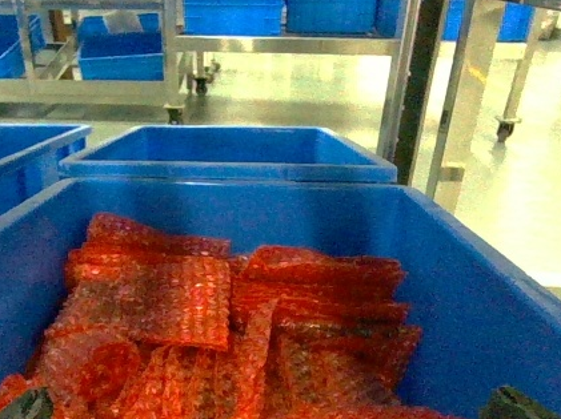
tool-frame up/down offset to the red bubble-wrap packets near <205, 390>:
Down by 164 millimetres.
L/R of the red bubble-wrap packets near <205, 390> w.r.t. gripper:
Left.
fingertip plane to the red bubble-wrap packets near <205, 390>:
188 millimetres.
